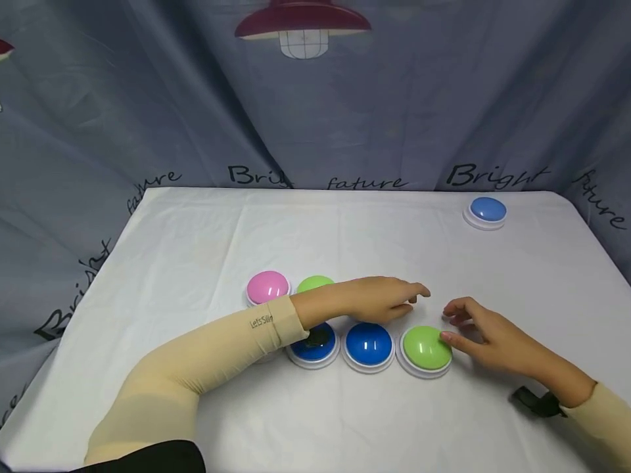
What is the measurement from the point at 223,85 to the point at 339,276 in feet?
1.404

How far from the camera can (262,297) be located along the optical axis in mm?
553

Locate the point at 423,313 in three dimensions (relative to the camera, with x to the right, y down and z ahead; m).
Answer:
(0.189, 0.149, 0.538)

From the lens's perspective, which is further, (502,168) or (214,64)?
(502,168)

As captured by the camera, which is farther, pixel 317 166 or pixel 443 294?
pixel 317 166

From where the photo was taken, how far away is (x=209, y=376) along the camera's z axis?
1.174 ft

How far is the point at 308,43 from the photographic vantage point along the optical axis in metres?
0.497

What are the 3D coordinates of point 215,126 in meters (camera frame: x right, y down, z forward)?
(-0.200, -0.245, 0.631)

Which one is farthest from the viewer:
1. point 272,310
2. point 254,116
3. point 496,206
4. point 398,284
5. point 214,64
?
point 496,206

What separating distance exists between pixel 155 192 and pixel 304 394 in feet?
2.018

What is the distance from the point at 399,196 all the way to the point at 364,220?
12.9 cm

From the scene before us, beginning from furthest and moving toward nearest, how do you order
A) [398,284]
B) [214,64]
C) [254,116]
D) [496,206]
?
[496,206] → [254,116] → [214,64] → [398,284]

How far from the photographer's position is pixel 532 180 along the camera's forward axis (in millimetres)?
714

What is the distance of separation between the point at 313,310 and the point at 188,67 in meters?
0.484

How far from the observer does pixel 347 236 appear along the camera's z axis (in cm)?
64.9

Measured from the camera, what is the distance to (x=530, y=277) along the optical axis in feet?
1.877

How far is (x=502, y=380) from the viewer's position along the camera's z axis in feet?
1.489

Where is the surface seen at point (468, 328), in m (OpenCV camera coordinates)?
(0.258, 0.173, 0.517)

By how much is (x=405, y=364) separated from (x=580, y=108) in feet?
2.086

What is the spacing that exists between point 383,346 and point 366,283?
0.133m

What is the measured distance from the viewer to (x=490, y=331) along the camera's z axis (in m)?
0.420

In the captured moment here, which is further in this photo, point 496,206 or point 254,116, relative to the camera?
point 496,206

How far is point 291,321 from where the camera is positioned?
0.387 metres
